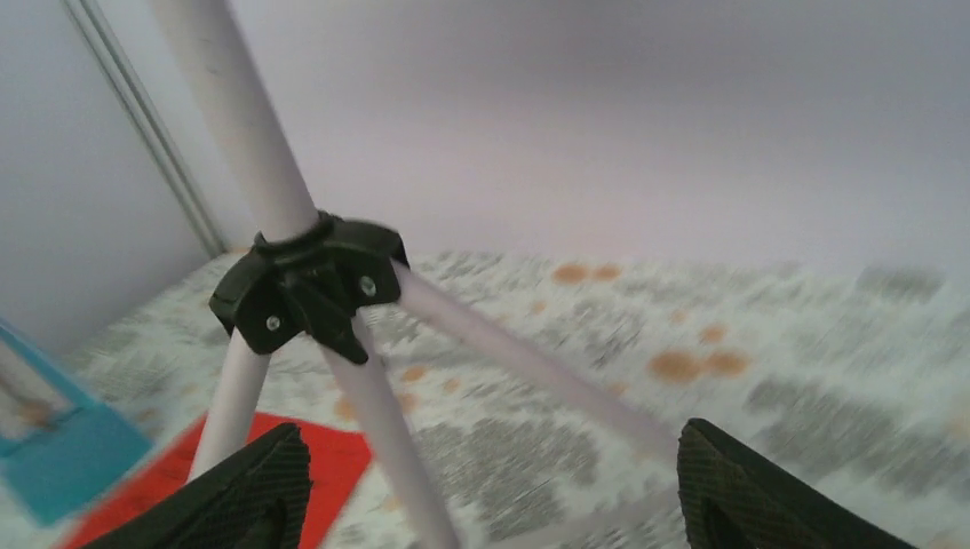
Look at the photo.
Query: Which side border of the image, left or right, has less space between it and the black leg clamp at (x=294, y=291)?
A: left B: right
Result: A
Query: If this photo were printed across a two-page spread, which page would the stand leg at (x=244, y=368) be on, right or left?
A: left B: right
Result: A
